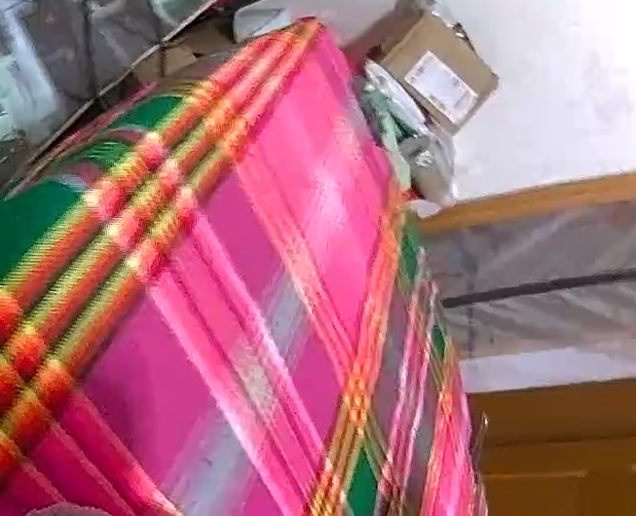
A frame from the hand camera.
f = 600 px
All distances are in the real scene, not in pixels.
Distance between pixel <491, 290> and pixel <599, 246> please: Roughly 0.37 metres.
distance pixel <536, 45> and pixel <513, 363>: Roughly 1.13 metres.
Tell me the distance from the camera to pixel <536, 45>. Roughly 1.12 metres.
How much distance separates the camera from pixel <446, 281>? Roughly 1.81 metres.
